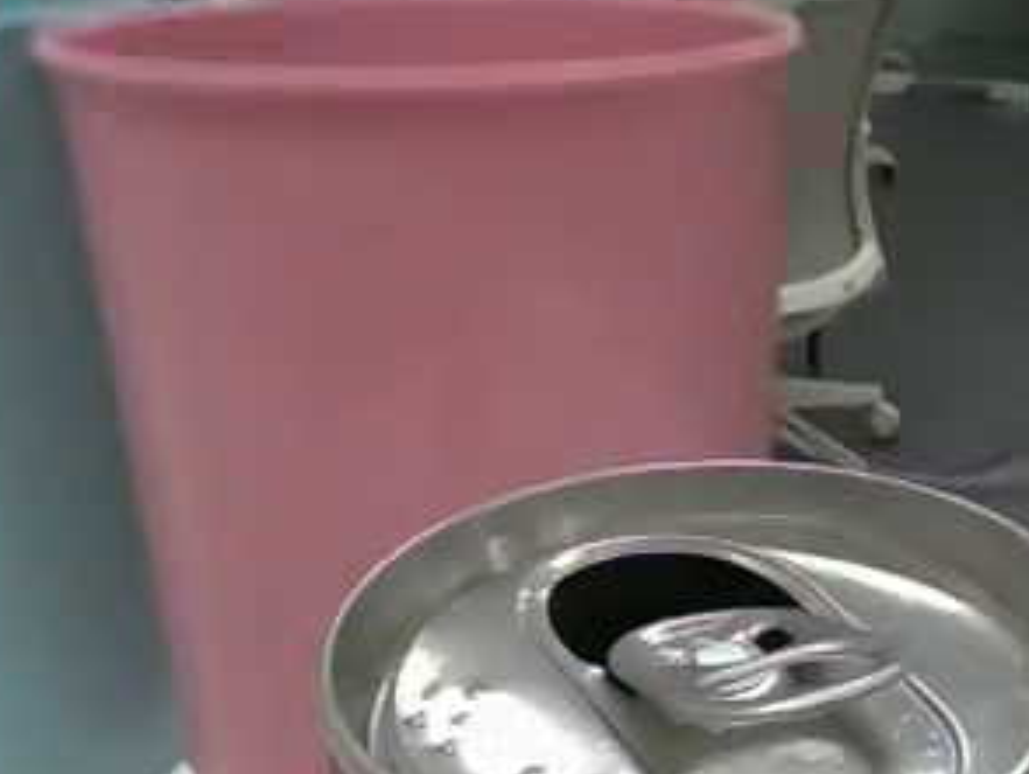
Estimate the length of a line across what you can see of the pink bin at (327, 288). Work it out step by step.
True size ~ 14.0 cm
Edge pixels: (146, 504), (773, 371)
Apparent size = sqrt((773 - 146)**2 + (504 - 371)**2) = 641 px
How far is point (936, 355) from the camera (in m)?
3.410
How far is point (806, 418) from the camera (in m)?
2.833
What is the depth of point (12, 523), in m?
0.353
